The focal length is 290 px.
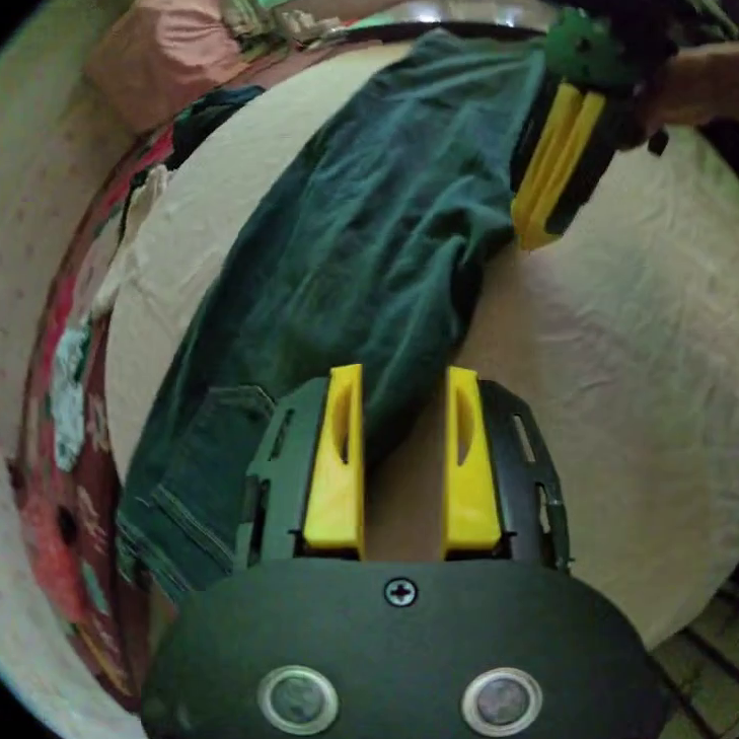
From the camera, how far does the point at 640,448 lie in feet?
0.568

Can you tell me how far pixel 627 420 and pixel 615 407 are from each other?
0.018m

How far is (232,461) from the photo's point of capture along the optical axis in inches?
10.38

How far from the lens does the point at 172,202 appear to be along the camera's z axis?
1.661 ft

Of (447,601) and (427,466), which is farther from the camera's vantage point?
(427,466)

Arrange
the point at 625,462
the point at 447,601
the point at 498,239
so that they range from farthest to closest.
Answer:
the point at 498,239 → the point at 625,462 → the point at 447,601

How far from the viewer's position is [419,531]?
220 mm

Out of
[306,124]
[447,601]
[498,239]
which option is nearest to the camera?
[447,601]

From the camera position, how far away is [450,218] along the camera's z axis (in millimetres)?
256

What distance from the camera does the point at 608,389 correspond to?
0.637ft

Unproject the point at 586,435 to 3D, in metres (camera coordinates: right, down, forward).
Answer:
(0.185, 0.057, 0.194)

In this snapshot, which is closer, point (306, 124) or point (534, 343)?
point (534, 343)

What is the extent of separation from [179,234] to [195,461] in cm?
42.8

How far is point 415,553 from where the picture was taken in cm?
21.6

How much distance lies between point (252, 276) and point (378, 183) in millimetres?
186

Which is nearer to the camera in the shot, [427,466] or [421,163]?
[427,466]

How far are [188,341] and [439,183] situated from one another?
1.146 ft

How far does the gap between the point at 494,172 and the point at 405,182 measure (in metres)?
0.104

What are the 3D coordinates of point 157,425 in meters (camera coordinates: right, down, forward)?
(-0.268, 0.067, 0.301)

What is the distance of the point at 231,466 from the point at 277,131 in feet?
1.948

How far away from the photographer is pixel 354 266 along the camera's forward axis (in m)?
0.271

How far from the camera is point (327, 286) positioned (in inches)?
10.74

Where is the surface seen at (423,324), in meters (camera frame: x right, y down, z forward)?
(0.042, -0.035, 0.219)
